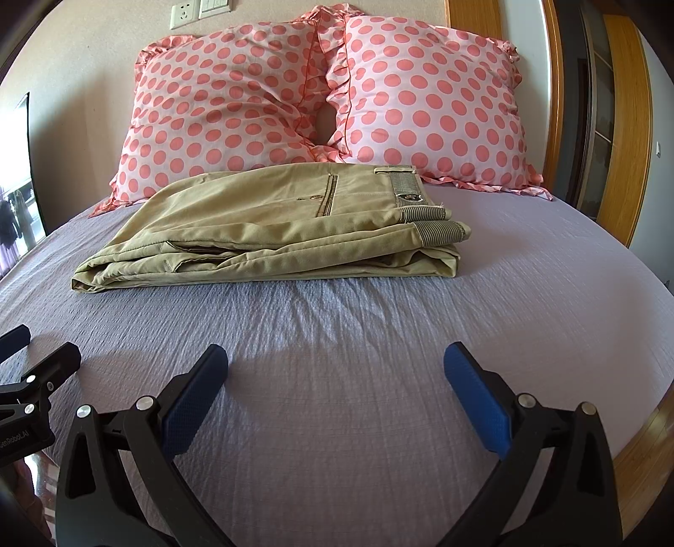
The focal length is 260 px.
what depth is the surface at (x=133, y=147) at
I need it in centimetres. 34.8 cm.
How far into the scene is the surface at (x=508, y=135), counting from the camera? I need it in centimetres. 34.4 cm.
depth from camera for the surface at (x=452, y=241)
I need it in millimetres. 157 mm.
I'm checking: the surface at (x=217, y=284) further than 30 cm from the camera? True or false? False.
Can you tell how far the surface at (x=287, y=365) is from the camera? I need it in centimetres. 11.5 cm.
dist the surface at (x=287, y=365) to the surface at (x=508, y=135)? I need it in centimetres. 49.9 cm.
